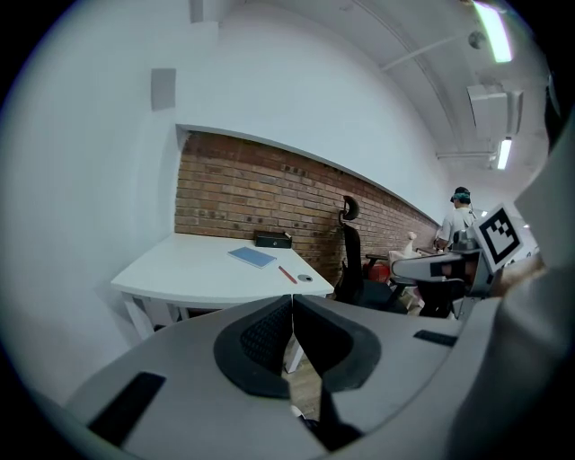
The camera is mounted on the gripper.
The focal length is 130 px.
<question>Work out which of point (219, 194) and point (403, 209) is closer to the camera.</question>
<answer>Point (219, 194)</answer>
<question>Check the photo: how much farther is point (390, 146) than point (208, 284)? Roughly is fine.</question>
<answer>Approx. 76 centimetres</answer>
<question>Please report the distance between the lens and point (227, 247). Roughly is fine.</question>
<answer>Approx. 74 centimetres</answer>
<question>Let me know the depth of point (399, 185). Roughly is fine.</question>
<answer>Approx. 133 centimetres</answer>
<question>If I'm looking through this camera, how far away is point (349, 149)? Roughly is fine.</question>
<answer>Approx. 96 centimetres</answer>
